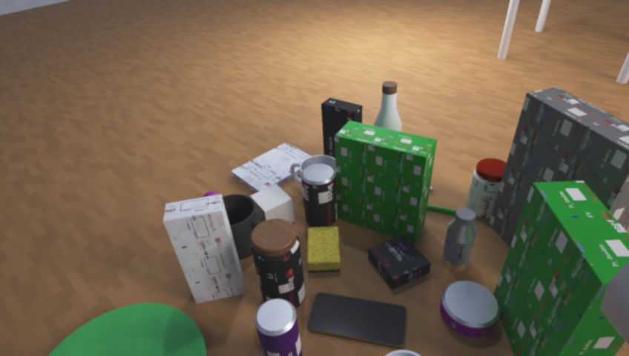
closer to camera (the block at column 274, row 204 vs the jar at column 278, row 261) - the jar
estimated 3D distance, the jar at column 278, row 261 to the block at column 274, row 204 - 22 cm
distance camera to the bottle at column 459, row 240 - 65 cm
